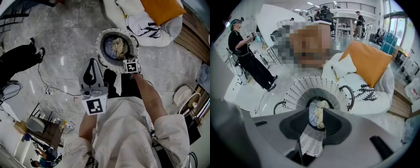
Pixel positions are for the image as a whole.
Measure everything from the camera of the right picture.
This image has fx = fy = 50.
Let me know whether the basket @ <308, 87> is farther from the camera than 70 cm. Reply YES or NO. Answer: NO.
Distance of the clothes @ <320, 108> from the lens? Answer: ~47.4 cm.
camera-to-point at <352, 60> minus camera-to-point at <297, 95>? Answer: ~7.5 cm.
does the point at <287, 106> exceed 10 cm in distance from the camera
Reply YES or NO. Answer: YES.
